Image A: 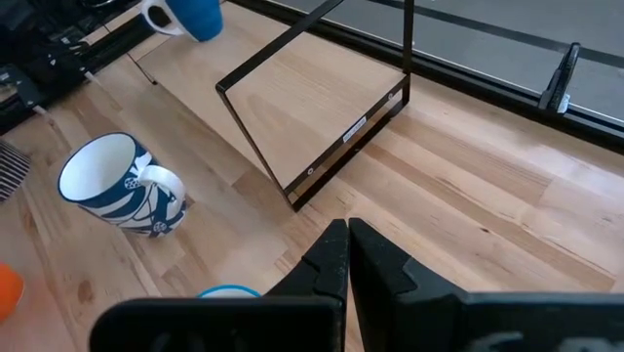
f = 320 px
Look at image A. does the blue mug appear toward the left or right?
Left.
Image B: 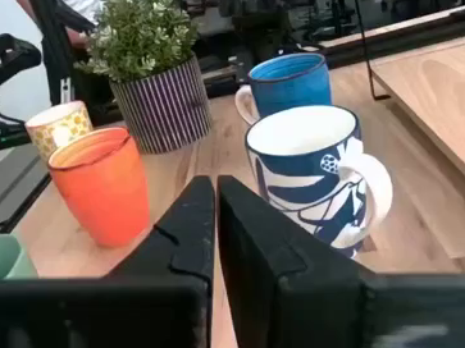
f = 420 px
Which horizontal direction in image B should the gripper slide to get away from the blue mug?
Left.
